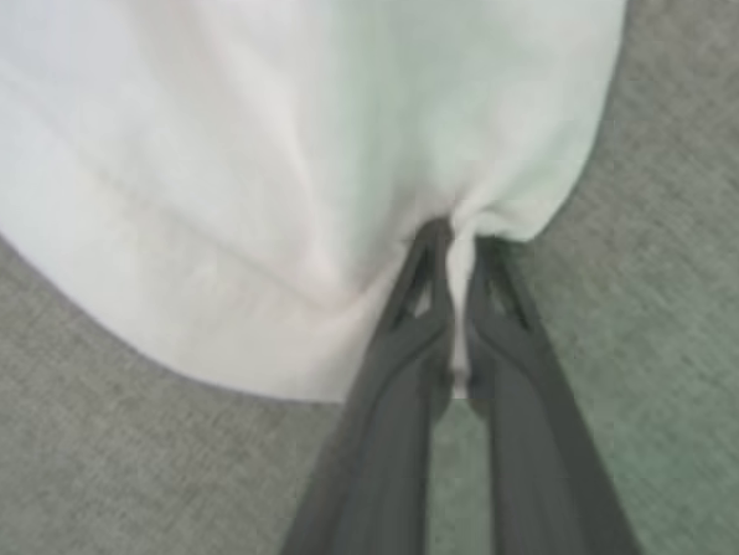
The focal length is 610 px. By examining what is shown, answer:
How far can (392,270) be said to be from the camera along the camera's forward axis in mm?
94

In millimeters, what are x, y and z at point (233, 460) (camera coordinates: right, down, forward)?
(-22, 30, 108)

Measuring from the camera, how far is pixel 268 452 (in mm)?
106

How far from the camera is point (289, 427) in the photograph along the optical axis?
0.342 feet

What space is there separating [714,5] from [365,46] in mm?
51

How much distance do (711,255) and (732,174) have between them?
0.01 meters

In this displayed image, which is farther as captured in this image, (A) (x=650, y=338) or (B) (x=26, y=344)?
(B) (x=26, y=344)

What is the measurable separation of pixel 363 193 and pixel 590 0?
1.69 inches

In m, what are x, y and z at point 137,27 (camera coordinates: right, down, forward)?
(-0.033, -0.035, 0.086)

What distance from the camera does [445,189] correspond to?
0.09 metres

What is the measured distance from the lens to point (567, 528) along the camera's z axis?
0.06 meters

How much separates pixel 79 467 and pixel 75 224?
0.04 metres

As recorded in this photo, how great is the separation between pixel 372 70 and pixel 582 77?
1.20 inches

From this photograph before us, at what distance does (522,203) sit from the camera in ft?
0.29

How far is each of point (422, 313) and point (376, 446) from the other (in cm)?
2.2

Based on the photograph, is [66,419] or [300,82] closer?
[300,82]

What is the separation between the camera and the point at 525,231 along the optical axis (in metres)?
0.09

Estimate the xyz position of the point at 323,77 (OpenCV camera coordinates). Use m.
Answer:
(-0.007, -0.028, 0.083)

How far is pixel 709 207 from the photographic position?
0.274 ft

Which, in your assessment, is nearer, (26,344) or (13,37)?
(13,37)

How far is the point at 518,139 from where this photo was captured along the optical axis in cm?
8.5
